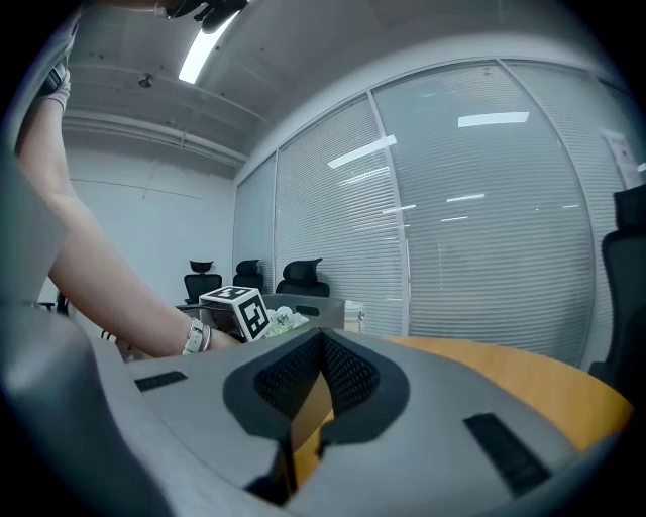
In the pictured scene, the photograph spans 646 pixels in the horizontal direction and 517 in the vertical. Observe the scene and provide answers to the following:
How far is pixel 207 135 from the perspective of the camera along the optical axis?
1.640 m

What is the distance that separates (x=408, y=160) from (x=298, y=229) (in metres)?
0.880

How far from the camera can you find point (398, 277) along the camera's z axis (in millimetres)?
725

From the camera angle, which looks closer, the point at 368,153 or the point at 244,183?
the point at 368,153

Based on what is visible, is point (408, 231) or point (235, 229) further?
point (235, 229)

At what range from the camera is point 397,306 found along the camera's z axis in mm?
720

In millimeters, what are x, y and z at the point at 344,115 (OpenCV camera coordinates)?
(157, -1088, 938)

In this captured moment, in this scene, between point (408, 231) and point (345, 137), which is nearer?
point (408, 231)

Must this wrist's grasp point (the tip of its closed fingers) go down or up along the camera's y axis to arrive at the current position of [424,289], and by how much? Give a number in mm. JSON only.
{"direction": "down", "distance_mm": 110}

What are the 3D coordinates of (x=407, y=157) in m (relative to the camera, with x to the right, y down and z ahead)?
(0.450, -0.534, 0.686)

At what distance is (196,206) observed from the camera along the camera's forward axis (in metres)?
1.734

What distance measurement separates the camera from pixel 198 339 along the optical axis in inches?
5.21

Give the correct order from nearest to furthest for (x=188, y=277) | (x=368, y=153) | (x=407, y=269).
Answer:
(x=407, y=269) → (x=368, y=153) → (x=188, y=277)

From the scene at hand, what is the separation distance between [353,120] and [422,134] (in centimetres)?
52.8

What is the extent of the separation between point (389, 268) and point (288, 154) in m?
1.383

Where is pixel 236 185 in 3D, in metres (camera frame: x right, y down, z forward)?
(-1.349, -1.073, 2.036)

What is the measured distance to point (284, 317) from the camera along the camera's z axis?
0.341m

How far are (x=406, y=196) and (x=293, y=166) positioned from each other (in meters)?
1.037

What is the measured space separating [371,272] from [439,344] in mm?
476

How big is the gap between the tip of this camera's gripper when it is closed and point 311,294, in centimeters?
77.6

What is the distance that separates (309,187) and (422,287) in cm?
101.5

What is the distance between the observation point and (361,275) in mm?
849

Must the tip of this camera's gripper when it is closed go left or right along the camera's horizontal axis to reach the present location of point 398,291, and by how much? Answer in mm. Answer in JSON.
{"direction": "right", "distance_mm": 381}

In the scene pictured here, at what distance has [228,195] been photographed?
207.5cm

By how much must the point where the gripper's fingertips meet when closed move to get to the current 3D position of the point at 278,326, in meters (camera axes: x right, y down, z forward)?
(-0.099, 0.110, 0.214)

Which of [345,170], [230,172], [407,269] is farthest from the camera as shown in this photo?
[230,172]

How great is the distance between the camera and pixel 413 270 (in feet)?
2.228
